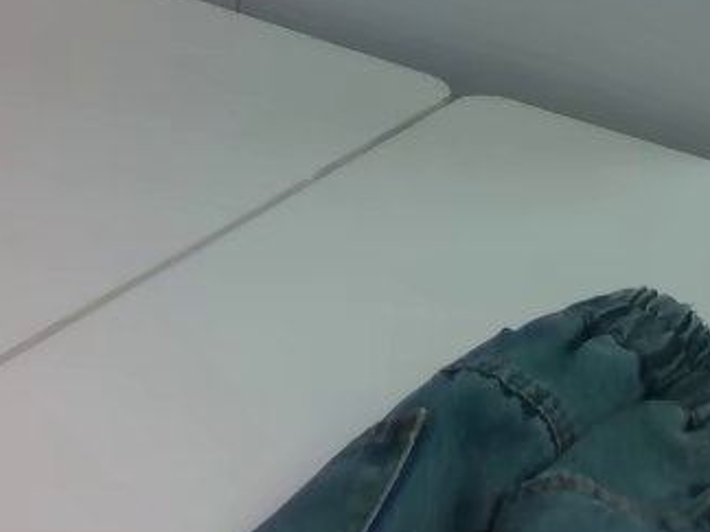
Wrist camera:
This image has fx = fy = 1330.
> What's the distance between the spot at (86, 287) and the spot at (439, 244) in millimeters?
180 mm
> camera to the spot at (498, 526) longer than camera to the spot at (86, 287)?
No
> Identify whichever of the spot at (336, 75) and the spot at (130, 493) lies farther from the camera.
The spot at (336, 75)
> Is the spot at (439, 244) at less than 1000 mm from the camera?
Yes
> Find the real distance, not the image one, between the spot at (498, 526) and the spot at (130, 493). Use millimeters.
136 mm
